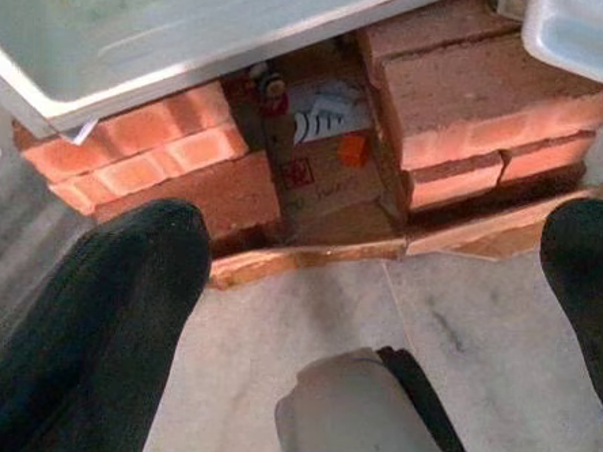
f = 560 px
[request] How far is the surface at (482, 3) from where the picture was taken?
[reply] 47.5 cm
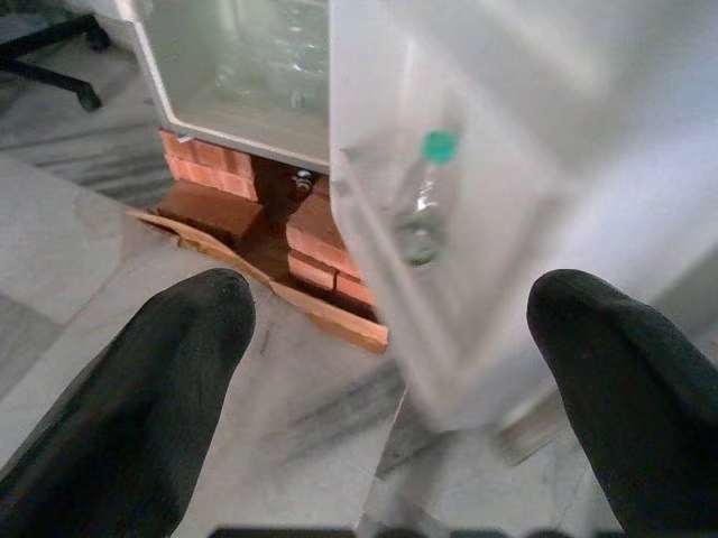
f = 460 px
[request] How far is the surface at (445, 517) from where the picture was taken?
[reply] 67.7 cm
